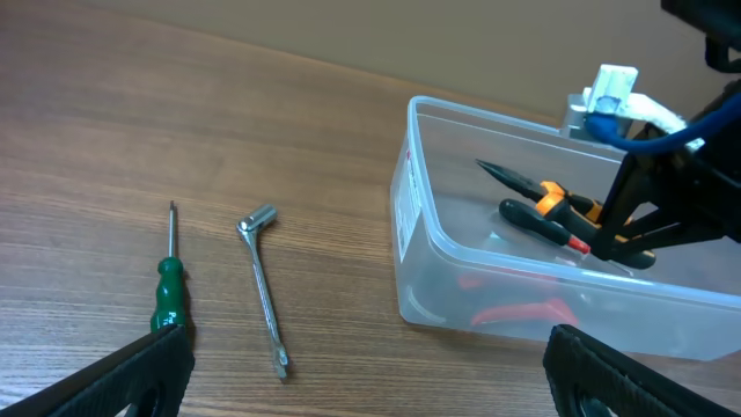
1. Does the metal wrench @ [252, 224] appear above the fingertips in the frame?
Yes.
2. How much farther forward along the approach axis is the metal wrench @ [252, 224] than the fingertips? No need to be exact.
Close to 19 cm.
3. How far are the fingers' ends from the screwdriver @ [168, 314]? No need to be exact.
Approximately 18 cm.
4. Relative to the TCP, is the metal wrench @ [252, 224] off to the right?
no
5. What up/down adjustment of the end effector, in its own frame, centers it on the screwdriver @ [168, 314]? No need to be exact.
Move the gripper 8 cm down.
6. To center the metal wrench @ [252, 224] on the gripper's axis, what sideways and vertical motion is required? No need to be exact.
You'd move 9 cm left and 7 cm down.
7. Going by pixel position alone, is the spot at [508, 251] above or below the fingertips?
In the camera image, the spot at [508, 251] is above the fingertips.
